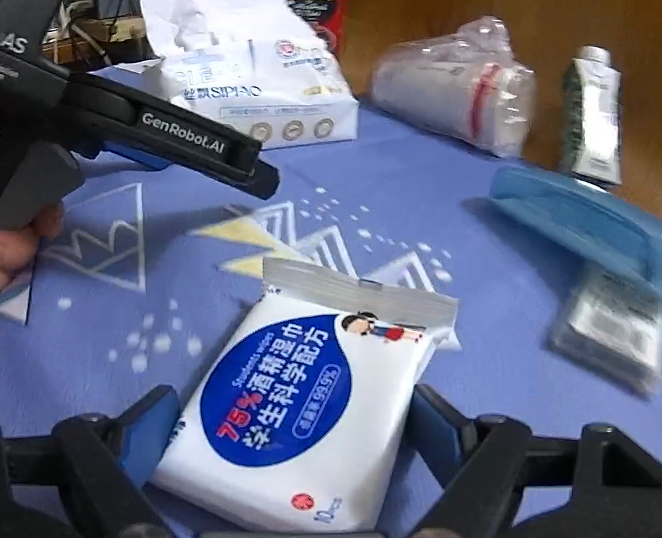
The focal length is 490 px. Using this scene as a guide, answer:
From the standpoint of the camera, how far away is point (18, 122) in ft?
0.51

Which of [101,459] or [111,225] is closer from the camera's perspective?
[101,459]

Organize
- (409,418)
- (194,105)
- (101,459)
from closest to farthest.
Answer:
(101,459), (409,418), (194,105)

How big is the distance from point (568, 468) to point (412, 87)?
432 mm

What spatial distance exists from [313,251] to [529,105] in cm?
30.1

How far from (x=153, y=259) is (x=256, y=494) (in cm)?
15.2

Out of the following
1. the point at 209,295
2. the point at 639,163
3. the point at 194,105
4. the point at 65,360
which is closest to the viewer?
the point at 65,360

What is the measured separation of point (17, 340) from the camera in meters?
0.17

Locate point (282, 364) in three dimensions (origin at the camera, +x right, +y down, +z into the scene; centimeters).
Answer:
(-1.3, 2.7, 13.6)

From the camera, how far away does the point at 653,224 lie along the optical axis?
0.720 feet

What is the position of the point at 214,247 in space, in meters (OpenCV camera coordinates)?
(-0.058, -0.011, 0.242)

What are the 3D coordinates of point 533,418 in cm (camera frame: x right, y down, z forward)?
(7.7, 5.5, 16.9)

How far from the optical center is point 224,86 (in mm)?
325

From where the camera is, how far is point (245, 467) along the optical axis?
11.2cm

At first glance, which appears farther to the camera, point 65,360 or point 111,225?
point 111,225

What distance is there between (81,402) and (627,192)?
1.510 ft

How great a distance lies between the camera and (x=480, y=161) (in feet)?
1.34

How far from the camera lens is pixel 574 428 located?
165 mm

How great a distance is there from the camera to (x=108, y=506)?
0.06 m

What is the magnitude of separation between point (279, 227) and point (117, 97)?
122mm

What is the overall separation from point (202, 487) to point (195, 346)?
0.269 feet

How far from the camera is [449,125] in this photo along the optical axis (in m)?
0.44

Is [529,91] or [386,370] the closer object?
[386,370]
